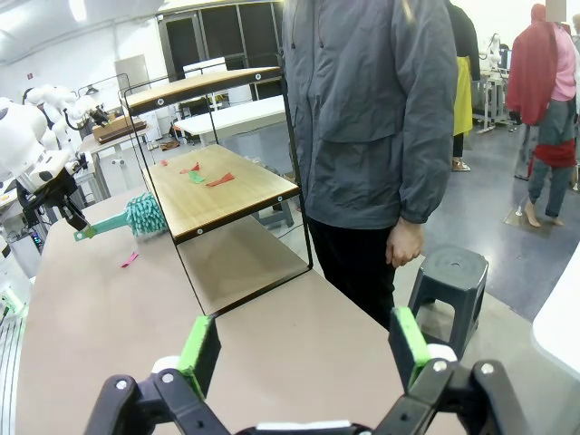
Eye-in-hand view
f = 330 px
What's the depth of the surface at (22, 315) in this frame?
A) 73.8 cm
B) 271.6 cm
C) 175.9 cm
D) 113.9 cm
A)
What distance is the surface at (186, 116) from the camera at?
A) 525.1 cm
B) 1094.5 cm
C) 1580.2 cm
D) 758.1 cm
A)
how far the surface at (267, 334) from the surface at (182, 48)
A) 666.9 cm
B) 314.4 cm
A)
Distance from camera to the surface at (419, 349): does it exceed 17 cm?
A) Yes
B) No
B)
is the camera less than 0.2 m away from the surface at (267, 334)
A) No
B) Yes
A)
